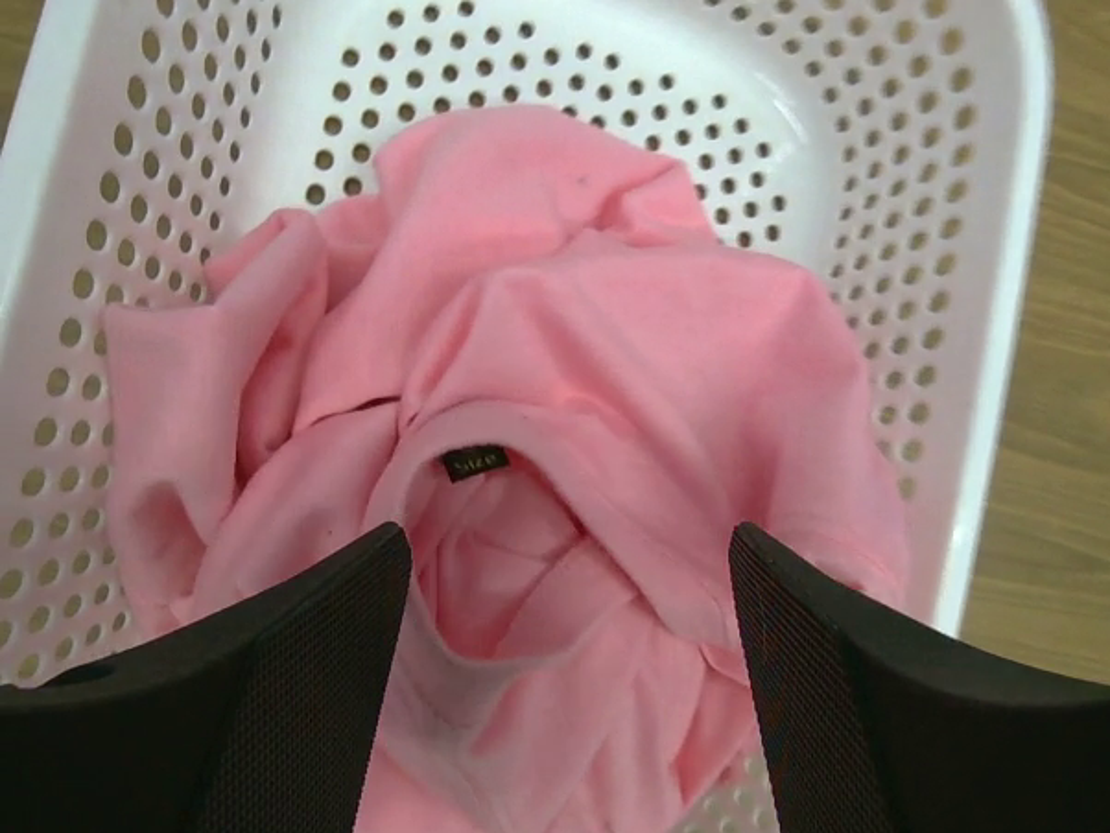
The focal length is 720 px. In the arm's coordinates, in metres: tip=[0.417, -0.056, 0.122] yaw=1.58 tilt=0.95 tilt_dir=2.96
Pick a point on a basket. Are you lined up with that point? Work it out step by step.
Basket: at (858, 137)
Where the gripper would land, going straight down: (522, 517)
Error right in the image ~ 0.126 m
Error up in the image ~ 0.134 m
Image right, in the arm's axes = (cos(yaw), sin(yaw)) = (cos(1.58), sin(1.58)) = (-0.009, 1.000)
Image up, in the arm's axes = (-sin(yaw), cos(yaw)) = (-1.000, -0.009)
Move = error right * image right + error up * image up = 0.126 * (-0.009, 1.000) + 0.134 * (-1.000, -0.009) = (-0.135, 0.125) m
Target = tip + move = (0.417, -0.056) + (-0.135, 0.125) = (0.282, 0.069) m
Length of the move = sqrt((-0.135)**2 + 0.125**2) = 0.184 m
Lined up (within 0.02 m)? 0.184 >= 0.02, so no
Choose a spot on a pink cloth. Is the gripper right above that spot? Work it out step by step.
Pink cloth: at (535, 295)
Where the gripper would land, going straight down: (522, 517)
Error right in the image ~ 0.002 m
Error up in the image ~ 0.061 m
Image right, in the arm's axes = (cos(yaw), sin(yaw)) = (cos(1.58), sin(1.58)) = (-0.009, 1.000)
Image up, in the arm's axes = (-sin(yaw), cos(yaw)) = (-1.000, -0.009)
Move = error right * image right + error up * image up = 0.002 * (-0.009, 1.000) + 0.061 * (-1.000, -0.009) = (-0.061, 0.001) m
Target = tip + move = (0.417, -0.056) + (-0.061, 0.001) = (0.356, -0.055) m
Length of the move = sqrt((-0.061)**2 + 0.001**2) = 0.061 m
Lined up (within 0.02 m)? 0.061 >= 0.02, so no
